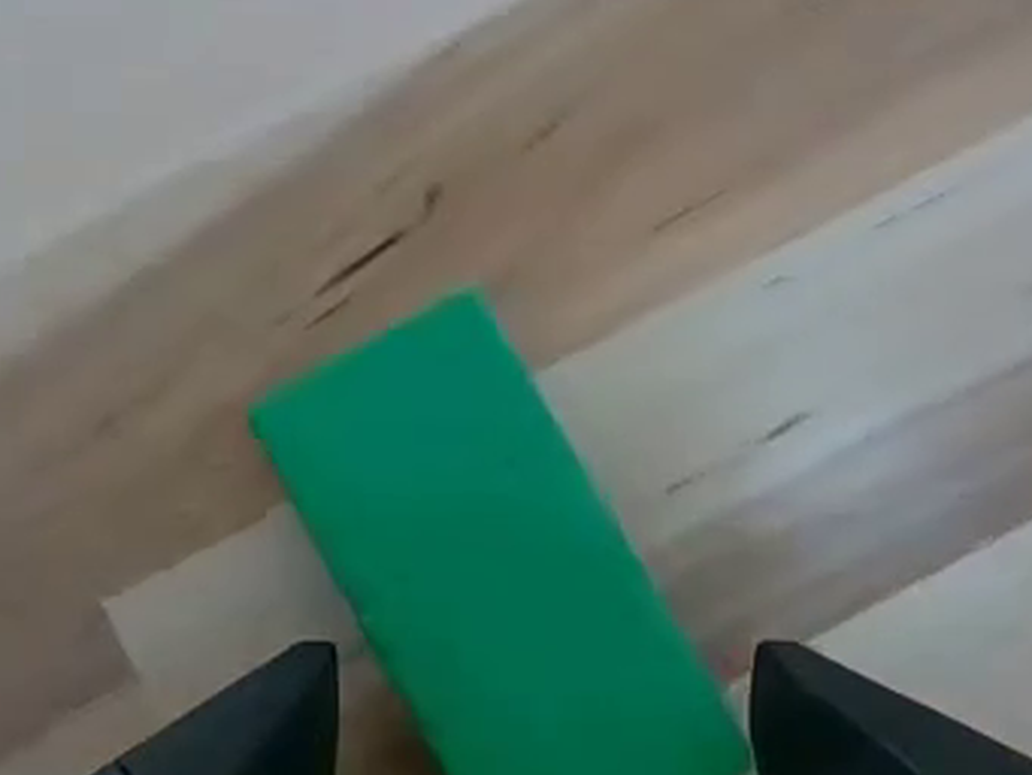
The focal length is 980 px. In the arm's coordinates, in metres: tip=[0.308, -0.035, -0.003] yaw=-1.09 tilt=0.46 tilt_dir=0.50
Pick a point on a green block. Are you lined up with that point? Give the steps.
Green block: at (506, 585)
Spot straight below the gripper: (557, 692)
Offset right in the picture: about -0.006 m
Offset up in the picture: about 0.012 m
Picture right, in the arm's axes = (cos(yaw), sin(yaw)) = (cos(-1.09), sin(-1.09)) = (0.462, -0.887)
Picture up, in the arm's axes = (-sin(yaw), cos(yaw)) = (0.887, 0.462)
Move = offset right * picture right + offset up * picture up = -0.006 * (0.462, -0.887) + 0.012 * (0.887, 0.462) = (0.008, 0.011) m
Goal = tip + move = (0.308, -0.035) + (0.008, 0.011) = (0.316, -0.024) m
Length of the move = sqrt(0.008^2 + 0.011^2) = 0.014 m
Lined up (within 0.02 m)? 0.014 < 0.02, so yes
